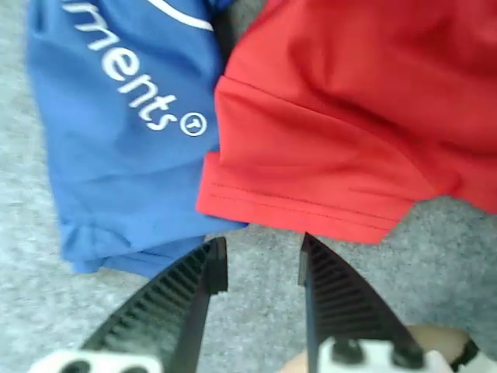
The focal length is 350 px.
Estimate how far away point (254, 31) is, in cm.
15.8
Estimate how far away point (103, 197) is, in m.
0.19
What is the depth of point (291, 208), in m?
0.19
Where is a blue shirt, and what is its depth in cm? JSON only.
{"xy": [117, 140], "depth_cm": 17.6}
